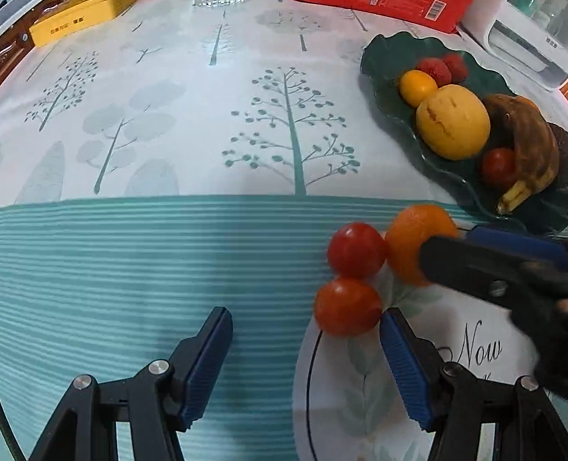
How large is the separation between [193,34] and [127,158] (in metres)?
0.173

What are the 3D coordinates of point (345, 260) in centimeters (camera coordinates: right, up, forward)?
(2.7, -1.3, 12.0)

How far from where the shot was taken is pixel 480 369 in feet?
0.389

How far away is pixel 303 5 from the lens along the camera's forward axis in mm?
284

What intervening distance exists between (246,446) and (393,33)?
1.383 ft

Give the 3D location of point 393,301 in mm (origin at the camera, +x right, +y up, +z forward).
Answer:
(56, -37, 134)

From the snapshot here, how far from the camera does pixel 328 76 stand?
8.14 inches

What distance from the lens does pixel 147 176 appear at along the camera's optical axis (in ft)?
0.502

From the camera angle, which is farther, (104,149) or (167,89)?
(167,89)

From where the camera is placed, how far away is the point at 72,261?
0.417 ft

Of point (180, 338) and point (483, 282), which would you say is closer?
point (483, 282)

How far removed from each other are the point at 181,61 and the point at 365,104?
6.44 inches

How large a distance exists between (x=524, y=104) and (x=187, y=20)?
351mm

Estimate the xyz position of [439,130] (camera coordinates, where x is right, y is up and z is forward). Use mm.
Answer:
(95, 63, 147)

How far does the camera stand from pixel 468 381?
2.37 inches

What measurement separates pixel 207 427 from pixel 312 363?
5.9 centimetres

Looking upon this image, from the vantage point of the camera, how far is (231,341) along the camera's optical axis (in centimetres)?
11.4

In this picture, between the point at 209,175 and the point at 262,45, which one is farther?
the point at 262,45

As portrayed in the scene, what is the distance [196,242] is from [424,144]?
0.151 metres

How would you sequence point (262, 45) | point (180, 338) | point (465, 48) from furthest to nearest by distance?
point (465, 48) > point (262, 45) > point (180, 338)

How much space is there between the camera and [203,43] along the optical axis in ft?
0.721

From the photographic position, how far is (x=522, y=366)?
119mm

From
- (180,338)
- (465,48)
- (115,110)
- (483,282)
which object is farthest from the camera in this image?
(465,48)
